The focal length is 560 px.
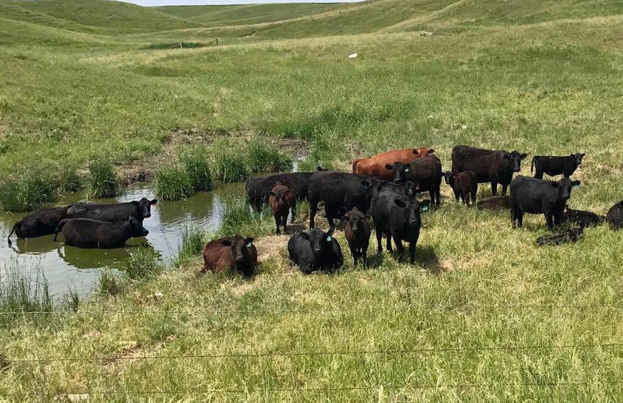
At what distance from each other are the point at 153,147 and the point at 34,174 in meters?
5.05

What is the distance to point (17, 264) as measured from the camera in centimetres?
1037

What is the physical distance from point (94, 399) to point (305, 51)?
1708 inches

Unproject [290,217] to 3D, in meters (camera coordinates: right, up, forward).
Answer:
(-0.49, -0.39, 13.33)

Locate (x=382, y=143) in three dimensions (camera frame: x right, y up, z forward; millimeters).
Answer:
(2307, 1877, 18375)

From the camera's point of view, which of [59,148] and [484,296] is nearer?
[484,296]

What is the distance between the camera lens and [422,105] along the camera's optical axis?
2478cm

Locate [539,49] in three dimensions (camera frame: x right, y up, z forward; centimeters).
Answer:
(1459, 975, 3612)

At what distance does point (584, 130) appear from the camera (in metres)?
18.0

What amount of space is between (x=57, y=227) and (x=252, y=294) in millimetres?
6876

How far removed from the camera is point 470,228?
10.4m

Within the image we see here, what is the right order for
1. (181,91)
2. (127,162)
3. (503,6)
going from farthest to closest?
(503,6)
(181,91)
(127,162)

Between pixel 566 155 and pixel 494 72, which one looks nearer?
pixel 566 155

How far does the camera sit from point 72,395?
519cm

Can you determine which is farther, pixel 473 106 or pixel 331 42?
pixel 331 42

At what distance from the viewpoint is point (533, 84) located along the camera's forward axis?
2742 centimetres

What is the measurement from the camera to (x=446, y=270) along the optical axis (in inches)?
339

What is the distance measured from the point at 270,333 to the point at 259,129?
17274 mm

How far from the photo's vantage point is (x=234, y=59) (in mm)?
44000

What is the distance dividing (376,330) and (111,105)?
71.7ft

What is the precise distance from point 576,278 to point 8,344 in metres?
7.04

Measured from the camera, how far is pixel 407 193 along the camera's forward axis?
34.1ft

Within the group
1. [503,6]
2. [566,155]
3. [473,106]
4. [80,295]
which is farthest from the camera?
[503,6]
